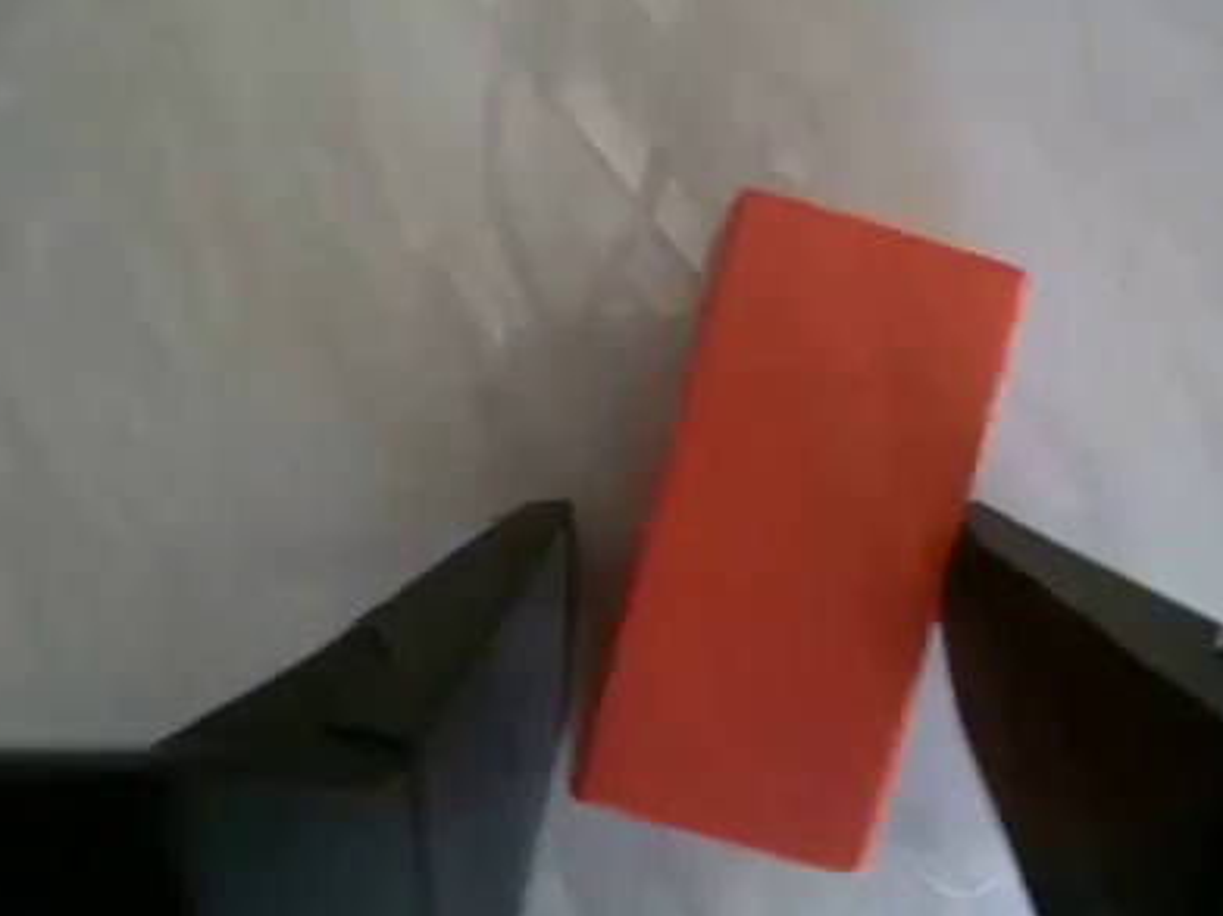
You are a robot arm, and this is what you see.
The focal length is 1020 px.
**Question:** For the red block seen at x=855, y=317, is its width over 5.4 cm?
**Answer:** no

